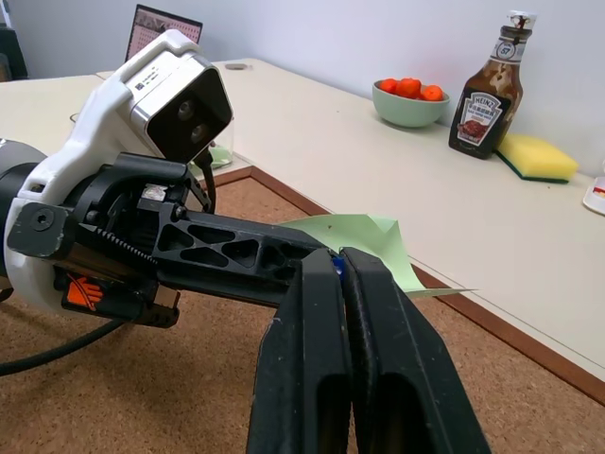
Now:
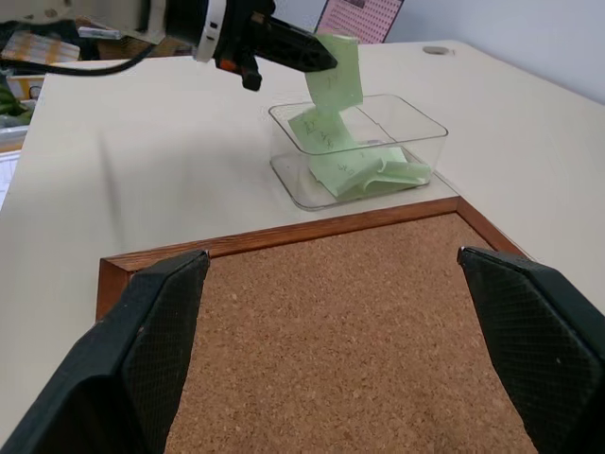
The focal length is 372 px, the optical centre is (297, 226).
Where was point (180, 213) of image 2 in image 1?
out of view
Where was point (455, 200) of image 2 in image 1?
[249, 169]
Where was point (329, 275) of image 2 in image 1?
hidden
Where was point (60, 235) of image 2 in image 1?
out of view
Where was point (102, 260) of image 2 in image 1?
out of view
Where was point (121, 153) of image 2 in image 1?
out of view
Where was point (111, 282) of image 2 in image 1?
out of view
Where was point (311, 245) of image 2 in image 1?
hidden
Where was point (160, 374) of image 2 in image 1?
on the gripper
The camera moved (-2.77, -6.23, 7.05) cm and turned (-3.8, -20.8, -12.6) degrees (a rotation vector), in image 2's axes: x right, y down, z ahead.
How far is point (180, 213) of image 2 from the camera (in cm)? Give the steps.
Same point in image 1: out of view, so can't triangulate
Depth by eye ≈ 31.5 cm
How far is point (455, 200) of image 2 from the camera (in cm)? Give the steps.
Same point in image 1: (249, 169)
Lens distortion: small
Without the rotation = (249, 169) rotated by (3.8, 20.8, 12.6) degrees = (402, 147)
Disparity in x = 402 − 455 = -53 px
Pixels from centre = 402 − 297 = 105 px
Depth = (focal length × move right − pixels from centre × move ahead) / disparity = (372 × (-2.77) − 105 × 7.05) / (-53) = (-1030.44 − 740.25) / (-53) = -1770.69 / (-53) = 33.4 cm
